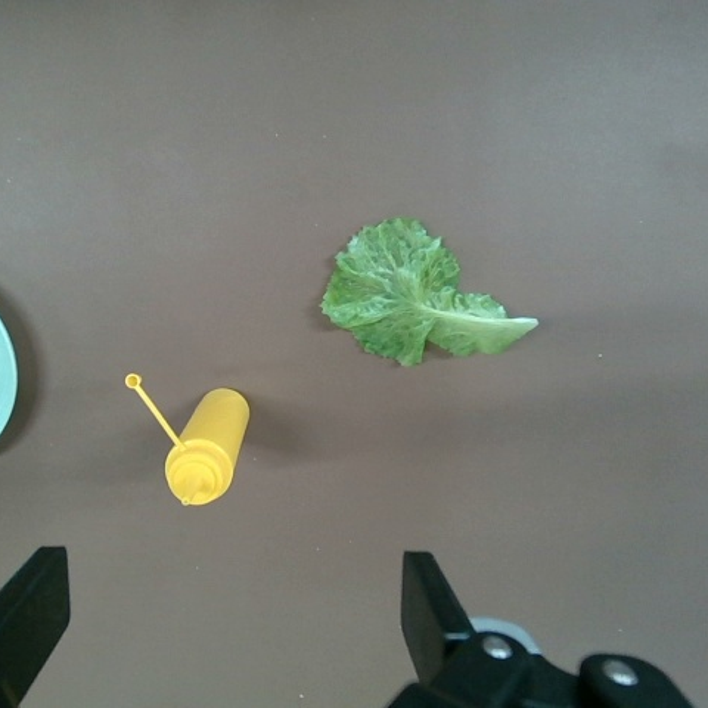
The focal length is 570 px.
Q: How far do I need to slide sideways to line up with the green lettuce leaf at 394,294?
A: Approximately 11.3cm right.
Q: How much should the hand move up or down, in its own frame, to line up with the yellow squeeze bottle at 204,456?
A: It's 3.3cm down.
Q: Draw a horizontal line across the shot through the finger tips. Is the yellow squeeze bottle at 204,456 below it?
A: No.
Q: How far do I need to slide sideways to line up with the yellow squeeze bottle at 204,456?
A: Approximately 3.7cm left.
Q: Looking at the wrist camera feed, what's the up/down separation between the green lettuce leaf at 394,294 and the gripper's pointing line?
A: 7.5cm up in the wrist view.
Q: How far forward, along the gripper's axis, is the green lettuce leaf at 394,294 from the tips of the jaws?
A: About 33.4cm, forward only.
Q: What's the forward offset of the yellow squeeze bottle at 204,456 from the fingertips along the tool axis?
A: Close to 22.0cm.
